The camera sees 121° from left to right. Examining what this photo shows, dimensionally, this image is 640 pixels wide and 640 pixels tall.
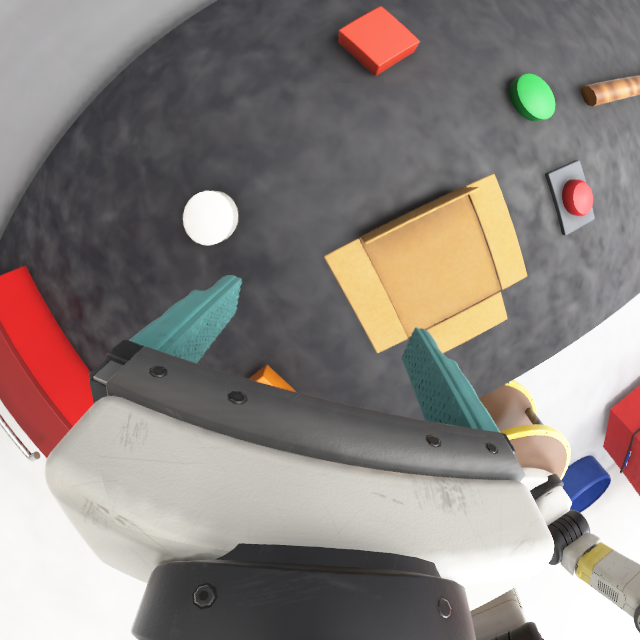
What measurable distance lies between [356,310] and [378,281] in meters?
0.050

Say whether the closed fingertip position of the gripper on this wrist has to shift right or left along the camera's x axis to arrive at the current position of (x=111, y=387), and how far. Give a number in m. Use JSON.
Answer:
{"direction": "left", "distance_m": 0.050}

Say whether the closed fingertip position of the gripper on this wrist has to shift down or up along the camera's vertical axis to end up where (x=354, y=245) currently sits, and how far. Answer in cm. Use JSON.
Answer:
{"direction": "up", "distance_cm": 9.4}

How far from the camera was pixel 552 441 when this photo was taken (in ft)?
1.849

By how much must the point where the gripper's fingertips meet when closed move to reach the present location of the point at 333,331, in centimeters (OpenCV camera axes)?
(1.6, 1.6, 24.0)

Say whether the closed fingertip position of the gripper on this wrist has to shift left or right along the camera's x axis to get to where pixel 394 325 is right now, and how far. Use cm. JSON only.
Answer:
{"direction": "right", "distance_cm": 10.0}

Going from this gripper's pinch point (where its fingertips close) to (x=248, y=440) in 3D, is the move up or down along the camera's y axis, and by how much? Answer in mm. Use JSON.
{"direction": "down", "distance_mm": 25}

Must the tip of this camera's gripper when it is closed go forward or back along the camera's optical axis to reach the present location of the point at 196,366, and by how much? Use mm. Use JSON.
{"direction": "back", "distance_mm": 113}

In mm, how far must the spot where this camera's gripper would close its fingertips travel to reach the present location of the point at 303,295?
225

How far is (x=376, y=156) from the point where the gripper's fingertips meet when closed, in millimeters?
258

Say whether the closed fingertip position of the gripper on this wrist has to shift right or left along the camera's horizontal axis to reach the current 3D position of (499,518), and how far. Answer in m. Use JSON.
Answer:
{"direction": "right", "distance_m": 0.036}

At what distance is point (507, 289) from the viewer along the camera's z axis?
0.390 m

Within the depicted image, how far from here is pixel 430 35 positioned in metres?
0.255

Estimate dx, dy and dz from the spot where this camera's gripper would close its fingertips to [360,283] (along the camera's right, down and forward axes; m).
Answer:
(0.050, -0.048, 0.205)

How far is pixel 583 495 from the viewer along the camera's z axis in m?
1.918

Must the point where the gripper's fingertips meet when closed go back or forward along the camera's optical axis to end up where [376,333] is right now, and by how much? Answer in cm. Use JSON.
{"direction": "forward", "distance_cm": 23.3}

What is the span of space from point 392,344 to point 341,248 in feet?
0.510

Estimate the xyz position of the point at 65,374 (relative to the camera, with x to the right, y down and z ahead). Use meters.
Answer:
(-0.478, 0.102, 0.420)

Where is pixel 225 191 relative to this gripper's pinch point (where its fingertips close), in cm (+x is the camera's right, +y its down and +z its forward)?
(-12.6, -16.6, 16.8)

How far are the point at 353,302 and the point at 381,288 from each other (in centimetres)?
4.2
